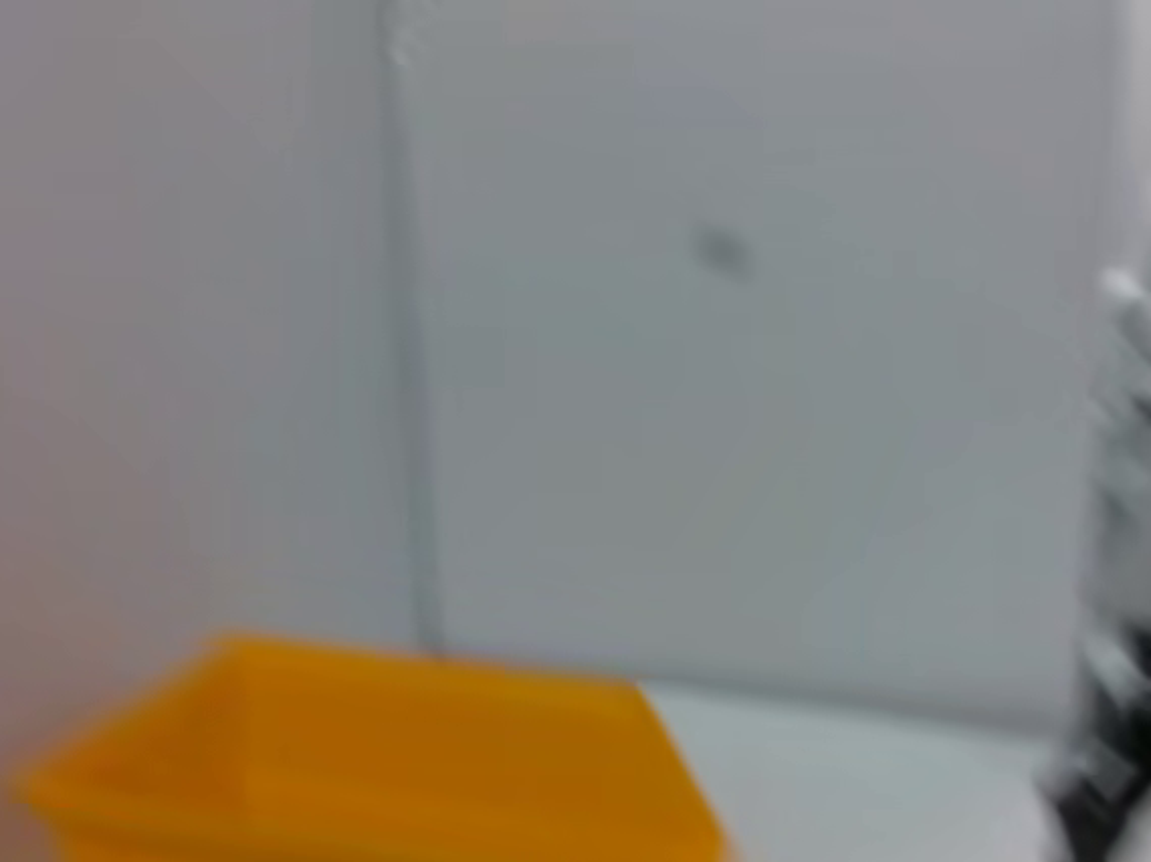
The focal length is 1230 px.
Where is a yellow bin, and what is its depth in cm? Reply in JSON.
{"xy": [384, 816], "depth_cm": 50.5}
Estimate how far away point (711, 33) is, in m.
0.666
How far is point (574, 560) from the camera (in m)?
0.774
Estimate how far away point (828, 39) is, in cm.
64.9
